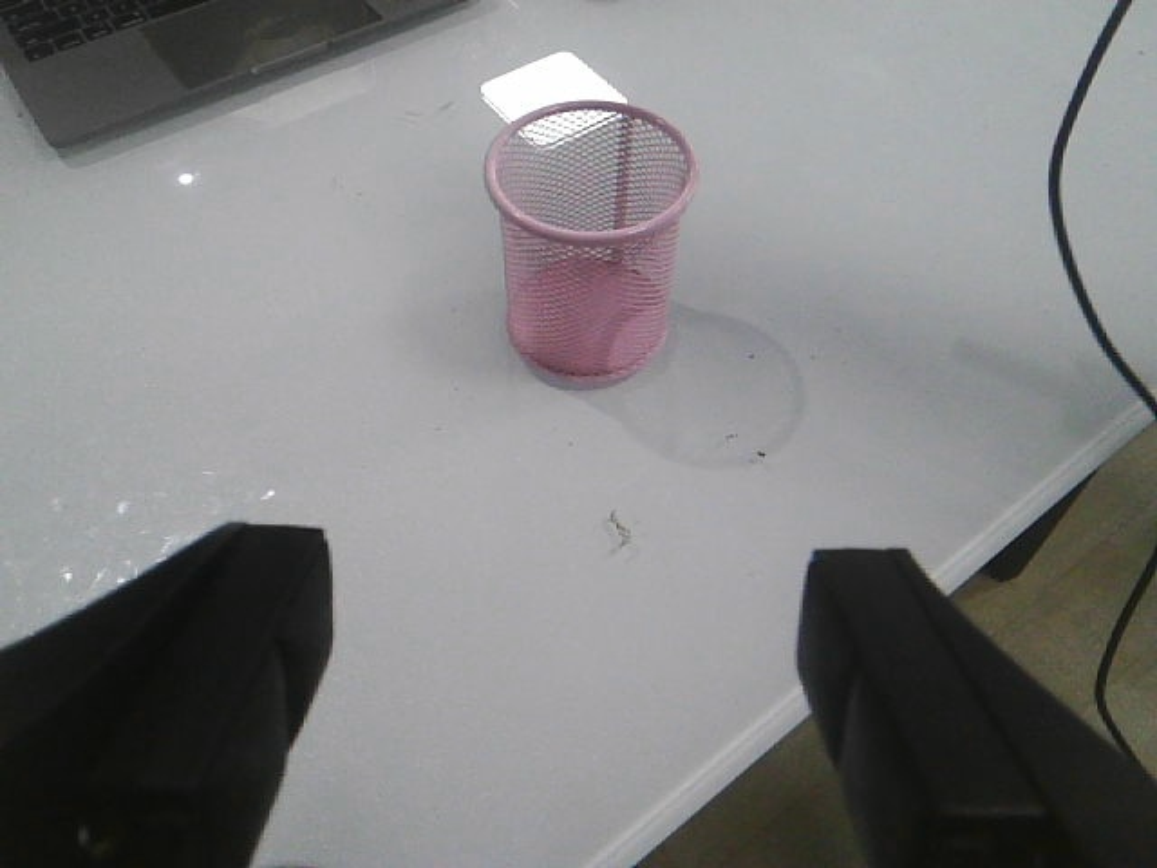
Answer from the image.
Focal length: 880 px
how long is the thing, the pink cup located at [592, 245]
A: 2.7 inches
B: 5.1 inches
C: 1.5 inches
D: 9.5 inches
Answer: B
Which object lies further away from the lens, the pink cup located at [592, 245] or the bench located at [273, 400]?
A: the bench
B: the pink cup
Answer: A
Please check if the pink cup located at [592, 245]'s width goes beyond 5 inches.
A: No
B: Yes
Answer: A
